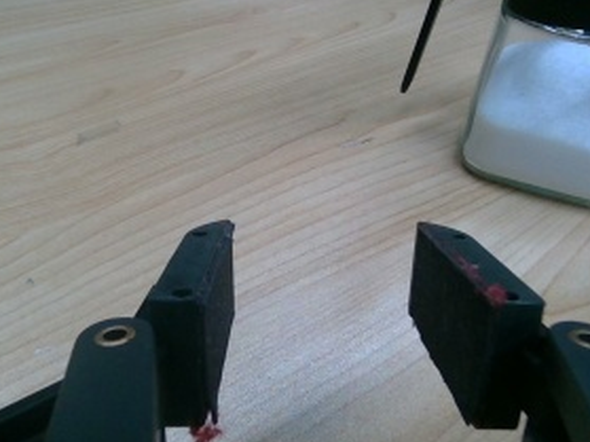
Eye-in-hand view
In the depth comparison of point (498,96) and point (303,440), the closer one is point (303,440).
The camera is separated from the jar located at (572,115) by 0.26 m.
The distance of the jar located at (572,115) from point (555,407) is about 0.24 m.
